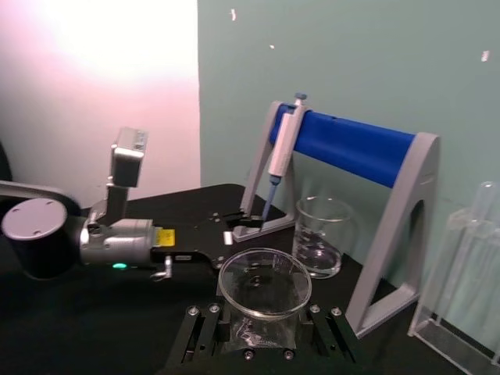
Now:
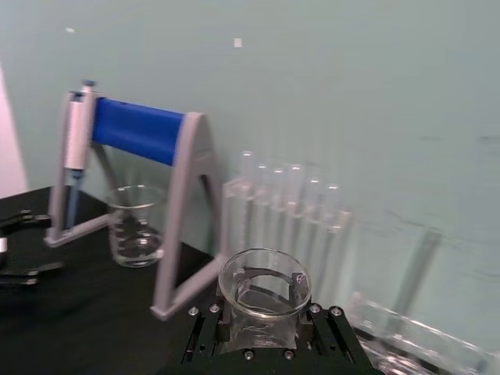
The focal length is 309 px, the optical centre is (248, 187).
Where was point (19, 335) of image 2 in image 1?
hidden
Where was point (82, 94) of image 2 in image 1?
[295, 107]
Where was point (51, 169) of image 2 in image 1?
[226, 168]
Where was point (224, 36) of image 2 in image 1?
[466, 49]
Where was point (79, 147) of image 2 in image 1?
[282, 156]
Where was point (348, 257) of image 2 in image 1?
out of view
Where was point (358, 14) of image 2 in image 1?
out of view
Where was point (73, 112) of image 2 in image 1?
[283, 123]
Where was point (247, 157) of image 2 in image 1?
[487, 188]
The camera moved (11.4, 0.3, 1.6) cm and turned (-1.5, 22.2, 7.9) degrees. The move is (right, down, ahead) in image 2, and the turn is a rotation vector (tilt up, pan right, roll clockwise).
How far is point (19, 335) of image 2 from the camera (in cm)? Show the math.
In image 1: hidden, so can't triangulate
Depth by eye ≈ 38.0 cm
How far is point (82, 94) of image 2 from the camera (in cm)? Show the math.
In image 1: (295, 107)
Lens distortion: small
With the camera's turn undone = (295, 107) rotated by (1.5, -22.2, -7.9) degrees = (161, 99)
Shift in x = 161 − 82 = 79 px
Pixels from centre = 161 − 248 = -87 px
Depth = (focal length × move right − pixels from centre × move ahead) ÷ shift = (309 × 11.4 − (-87) × 1.6) ÷ 79 = (3522.6 − (-139.2)) ÷ 79 = 3661.8 ÷ 79 = 46.4 cm
